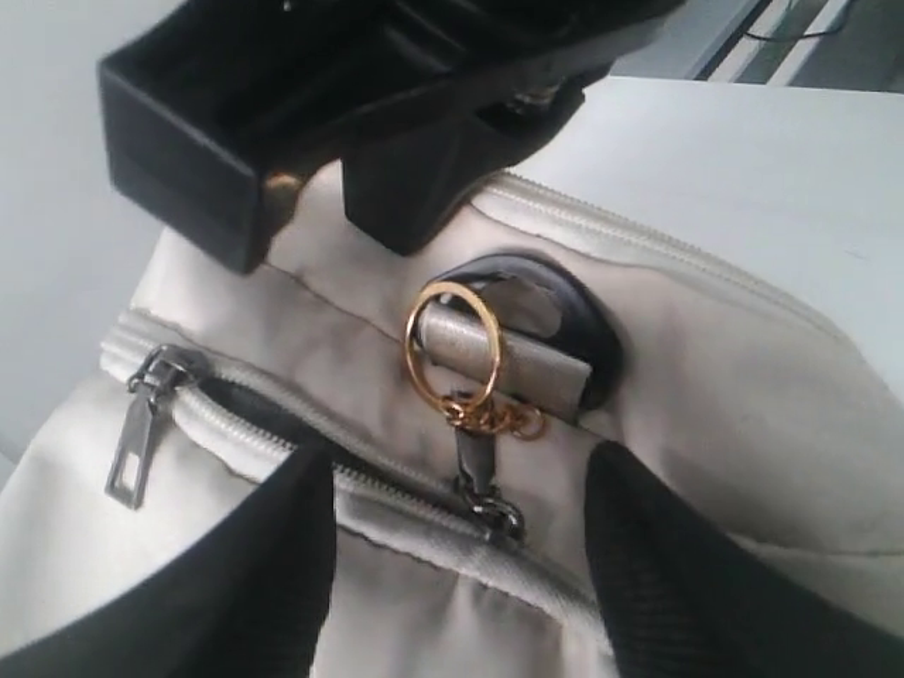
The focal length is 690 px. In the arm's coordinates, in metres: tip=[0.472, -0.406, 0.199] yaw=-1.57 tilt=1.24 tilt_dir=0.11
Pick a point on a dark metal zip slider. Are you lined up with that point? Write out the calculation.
Dark metal zip slider: pixel (171, 367)
Where the gripper would land if lowered vertically: (458, 493)
Gap right in the picture: about -0.057 m
Gap up in the picture: about 0.031 m
Picture right, in the arm's axes = (cos(yaw), sin(yaw)) = (cos(-1.57), sin(-1.57)) = (0.001, -1.000)
Picture up, in the arm's axes = (-sin(yaw), cos(yaw)) = (1.000, 0.001)
Move = gap right * picture right + gap up * picture up = -0.057 * (0.001, -1.000) + 0.031 * (1.000, 0.001) = (0.031, 0.057) m
Goal = tip + move = (0.472, -0.406) + (0.031, 0.057) = (0.503, -0.349) m
Distance to move = sqrt(0.031^2 + 0.057^2) = 0.065 m
Lined up (within 0.02 m)? 0.065 >= 0.02, so no
